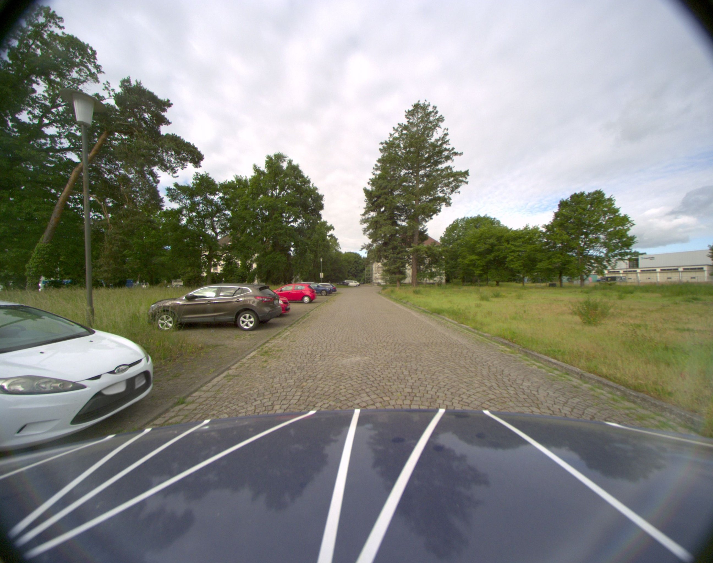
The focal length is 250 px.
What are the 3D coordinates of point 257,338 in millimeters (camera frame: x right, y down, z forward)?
(-3208, 1723, 7978)

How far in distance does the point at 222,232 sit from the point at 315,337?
37.0 m

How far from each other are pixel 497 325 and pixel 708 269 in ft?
406

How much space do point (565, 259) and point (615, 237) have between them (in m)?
4.56

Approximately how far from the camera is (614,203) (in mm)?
26563

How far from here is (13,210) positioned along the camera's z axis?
64.5ft

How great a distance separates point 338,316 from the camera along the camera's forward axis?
39.3ft

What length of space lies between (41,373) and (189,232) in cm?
3412

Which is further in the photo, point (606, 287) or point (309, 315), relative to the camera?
point (606, 287)

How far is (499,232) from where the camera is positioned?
42507 mm

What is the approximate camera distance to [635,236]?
25.2m

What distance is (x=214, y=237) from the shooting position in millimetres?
35017

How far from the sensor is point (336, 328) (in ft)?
29.2

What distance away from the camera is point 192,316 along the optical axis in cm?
817

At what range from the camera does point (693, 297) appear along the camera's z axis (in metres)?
17.7

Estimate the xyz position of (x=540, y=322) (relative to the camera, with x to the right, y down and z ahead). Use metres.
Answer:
(6.97, 1.43, 9.53)

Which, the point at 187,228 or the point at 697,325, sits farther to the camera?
the point at 187,228

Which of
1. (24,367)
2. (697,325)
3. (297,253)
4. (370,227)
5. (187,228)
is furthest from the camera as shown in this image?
(297,253)

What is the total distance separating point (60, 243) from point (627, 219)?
183 feet

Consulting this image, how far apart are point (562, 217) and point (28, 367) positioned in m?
39.2

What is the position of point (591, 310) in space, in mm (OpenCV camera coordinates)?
(8828, 978, 9466)

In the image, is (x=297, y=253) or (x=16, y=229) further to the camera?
(x=297, y=253)

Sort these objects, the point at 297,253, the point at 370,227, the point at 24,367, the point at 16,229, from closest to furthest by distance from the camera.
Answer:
the point at 24,367 < the point at 16,229 < the point at 370,227 < the point at 297,253
